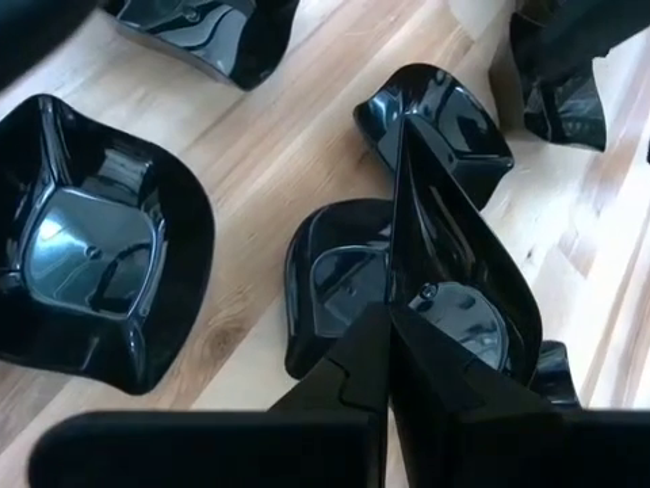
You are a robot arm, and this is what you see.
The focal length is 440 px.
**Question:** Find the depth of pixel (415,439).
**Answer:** 7.8 cm

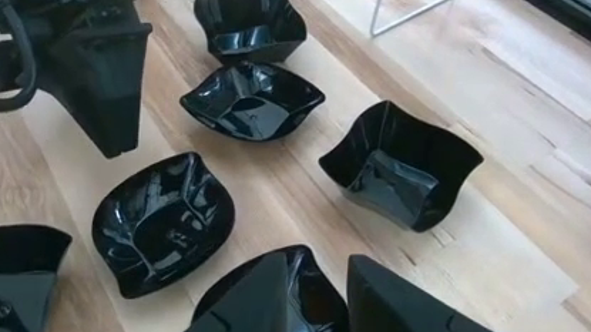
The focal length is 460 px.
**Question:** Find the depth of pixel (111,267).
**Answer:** 26.8 cm

